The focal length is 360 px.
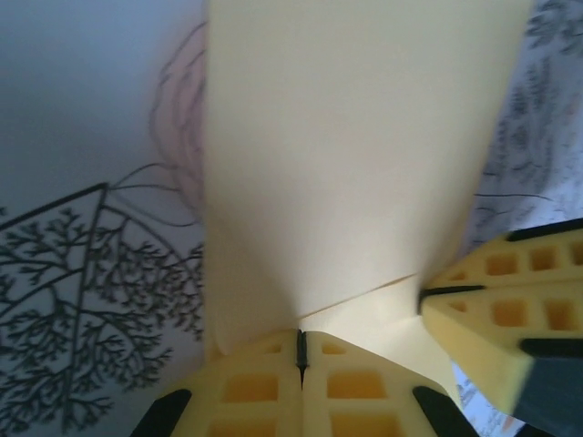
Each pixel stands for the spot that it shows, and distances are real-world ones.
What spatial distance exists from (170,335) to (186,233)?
2.2 centimetres

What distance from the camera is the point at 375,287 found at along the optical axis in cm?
11.1

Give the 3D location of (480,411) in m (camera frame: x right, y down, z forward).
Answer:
(0.126, 0.130, 0.237)

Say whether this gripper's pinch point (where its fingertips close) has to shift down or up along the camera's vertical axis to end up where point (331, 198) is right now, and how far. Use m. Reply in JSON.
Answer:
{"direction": "up", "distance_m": 0.039}

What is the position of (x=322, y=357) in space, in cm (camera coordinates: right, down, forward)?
(0.6, 2.9, 7.5)

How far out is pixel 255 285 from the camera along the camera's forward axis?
0.081m

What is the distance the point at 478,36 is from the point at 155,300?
109 mm

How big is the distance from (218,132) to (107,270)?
1.21 inches

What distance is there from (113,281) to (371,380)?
0.171 feet

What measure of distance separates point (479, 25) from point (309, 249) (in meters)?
0.079

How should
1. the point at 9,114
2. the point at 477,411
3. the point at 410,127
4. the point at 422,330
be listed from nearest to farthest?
the point at 9,114, the point at 410,127, the point at 422,330, the point at 477,411

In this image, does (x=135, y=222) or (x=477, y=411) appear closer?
(x=135, y=222)

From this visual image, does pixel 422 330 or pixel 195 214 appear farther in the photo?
pixel 422 330

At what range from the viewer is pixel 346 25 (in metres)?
0.073

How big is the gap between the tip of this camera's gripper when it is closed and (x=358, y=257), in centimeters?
2.9

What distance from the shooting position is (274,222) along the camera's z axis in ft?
0.256

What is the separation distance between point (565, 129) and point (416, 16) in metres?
0.123

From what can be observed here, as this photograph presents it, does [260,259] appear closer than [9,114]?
No

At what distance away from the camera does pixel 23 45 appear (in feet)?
0.147

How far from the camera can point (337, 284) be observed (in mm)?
99

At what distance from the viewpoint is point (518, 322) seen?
10.7cm

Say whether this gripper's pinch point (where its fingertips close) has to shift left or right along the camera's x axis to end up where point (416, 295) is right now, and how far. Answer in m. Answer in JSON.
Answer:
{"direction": "right", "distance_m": 0.043}

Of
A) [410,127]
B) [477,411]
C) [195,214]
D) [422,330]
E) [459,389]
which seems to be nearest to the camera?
[195,214]

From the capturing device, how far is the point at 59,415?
0.210 feet

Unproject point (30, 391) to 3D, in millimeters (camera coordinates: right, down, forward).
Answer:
(-45, 29, 60)

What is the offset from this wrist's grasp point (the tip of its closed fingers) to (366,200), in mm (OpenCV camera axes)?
(17, -39, 1)

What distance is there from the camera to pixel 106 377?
2.63 inches
